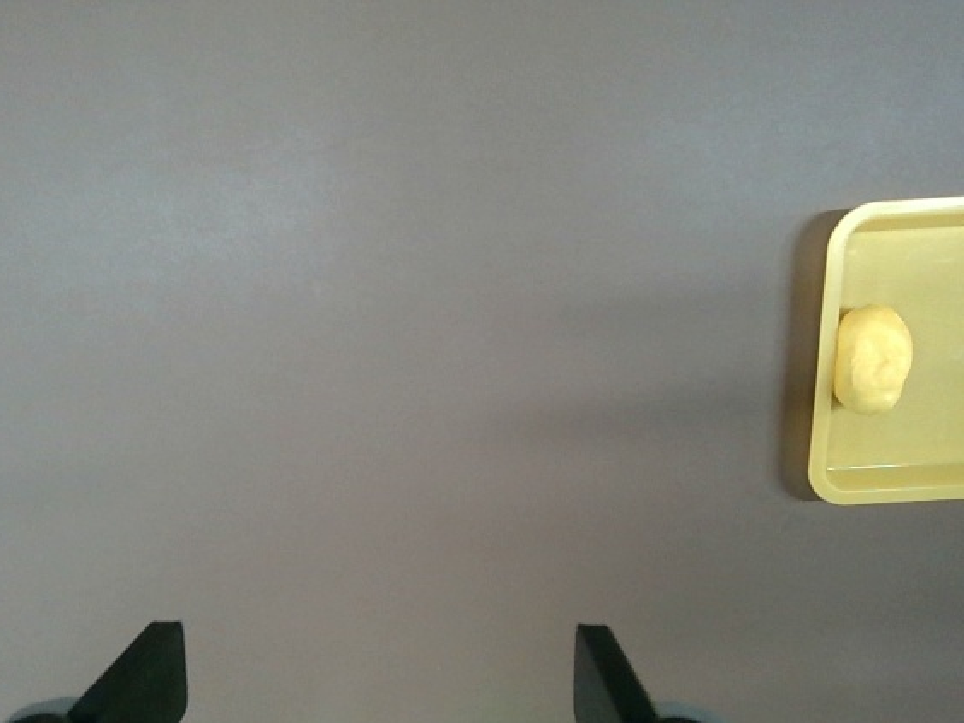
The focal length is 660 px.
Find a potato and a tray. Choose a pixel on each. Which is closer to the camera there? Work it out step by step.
Potato: pixel (872, 358), depth ≈ 54.5 cm
Tray: pixel (896, 476), depth ≈ 60.2 cm
Depths: 54.5 < 60.2
Closer: potato
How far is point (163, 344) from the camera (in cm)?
60.4
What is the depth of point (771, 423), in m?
0.600
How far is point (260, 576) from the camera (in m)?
0.653
